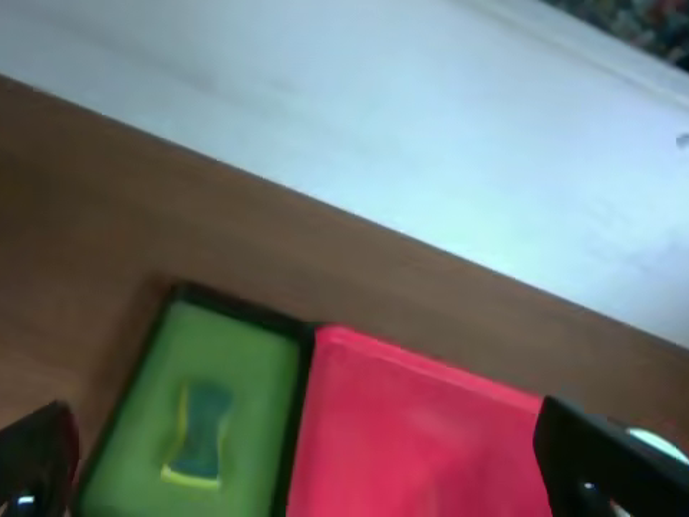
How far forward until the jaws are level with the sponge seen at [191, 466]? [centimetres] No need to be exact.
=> 25
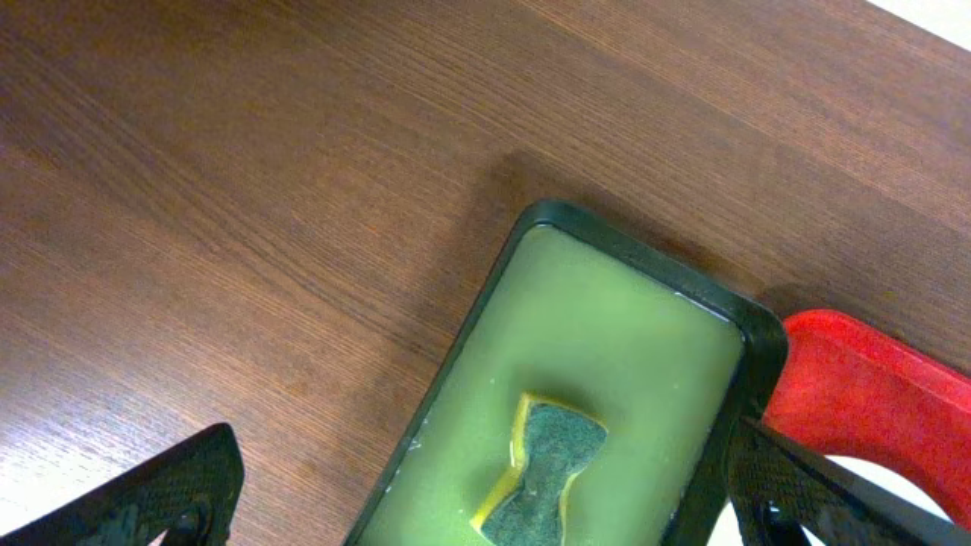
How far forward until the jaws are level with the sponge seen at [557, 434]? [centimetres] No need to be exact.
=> 16
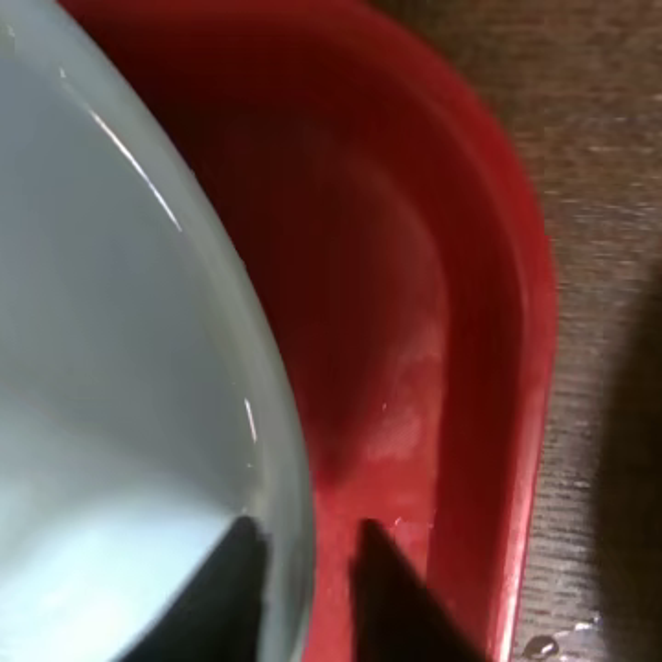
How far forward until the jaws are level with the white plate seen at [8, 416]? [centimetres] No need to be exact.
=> 2
